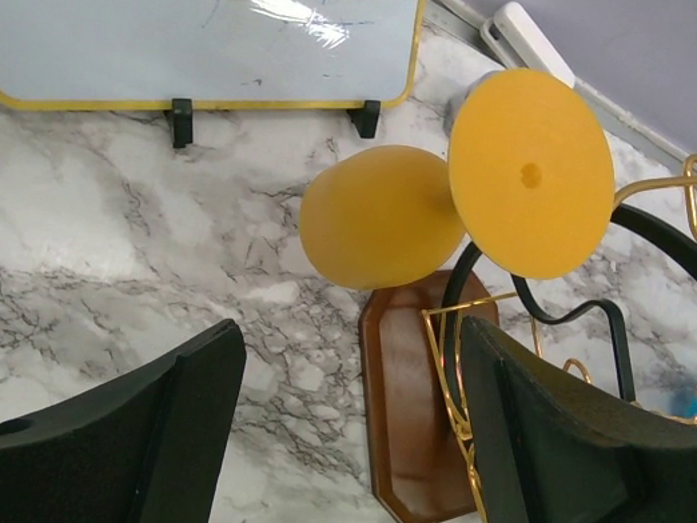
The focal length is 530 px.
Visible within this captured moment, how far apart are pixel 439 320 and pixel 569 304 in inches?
6.88

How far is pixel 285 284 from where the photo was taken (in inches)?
16.46

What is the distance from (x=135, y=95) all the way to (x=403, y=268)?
0.736ft

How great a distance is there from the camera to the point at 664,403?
569mm

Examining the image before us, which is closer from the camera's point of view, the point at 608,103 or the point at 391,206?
the point at 391,206

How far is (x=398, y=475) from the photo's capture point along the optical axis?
1.390 ft

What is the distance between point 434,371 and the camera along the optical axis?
0.44 meters

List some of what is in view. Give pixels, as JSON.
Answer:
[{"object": "yellow glass", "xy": [385, 216]}]

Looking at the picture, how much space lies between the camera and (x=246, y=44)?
1.210 ft

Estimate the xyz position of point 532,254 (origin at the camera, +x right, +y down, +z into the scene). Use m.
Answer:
(0.064, -0.003, 0.180)

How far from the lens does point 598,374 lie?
535 millimetres

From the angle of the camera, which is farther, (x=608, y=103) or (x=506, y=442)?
(x=608, y=103)

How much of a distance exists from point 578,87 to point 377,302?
1.134 feet

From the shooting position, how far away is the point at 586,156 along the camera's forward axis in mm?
192

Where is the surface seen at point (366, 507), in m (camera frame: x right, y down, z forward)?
(0.015, 0.203, 0.429)

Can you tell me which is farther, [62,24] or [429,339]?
[429,339]

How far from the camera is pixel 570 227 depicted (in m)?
0.19

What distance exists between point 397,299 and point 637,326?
1.014ft
